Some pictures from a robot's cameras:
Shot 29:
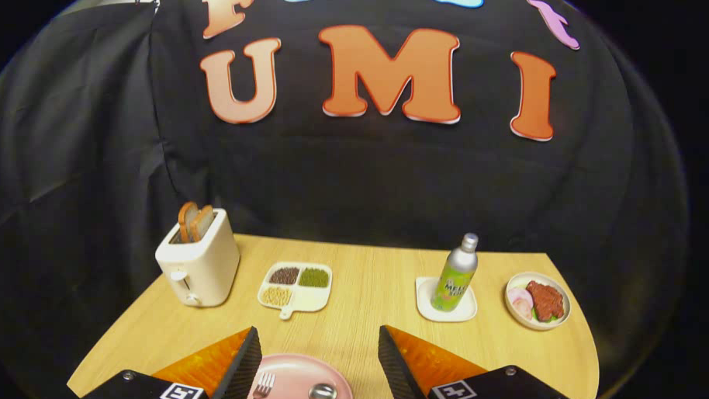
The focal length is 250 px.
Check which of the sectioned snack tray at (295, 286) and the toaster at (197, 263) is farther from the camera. the sectioned snack tray
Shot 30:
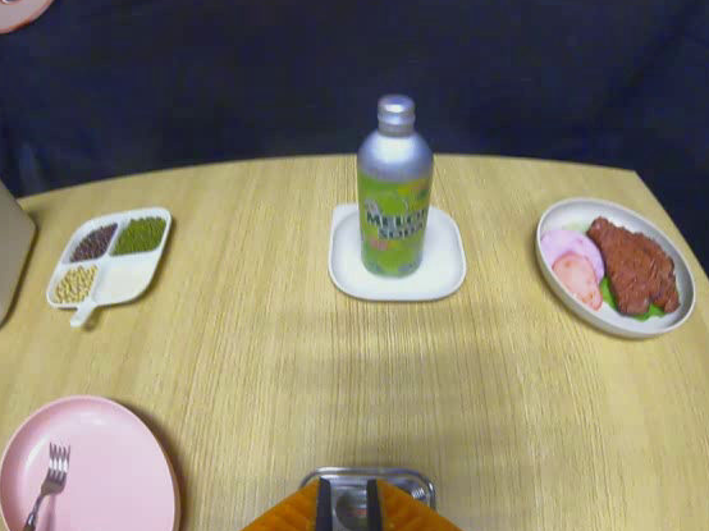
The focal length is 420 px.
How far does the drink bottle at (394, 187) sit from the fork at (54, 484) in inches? 16.5 inches
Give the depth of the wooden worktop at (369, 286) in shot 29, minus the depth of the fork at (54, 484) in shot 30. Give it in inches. 10.7 inches
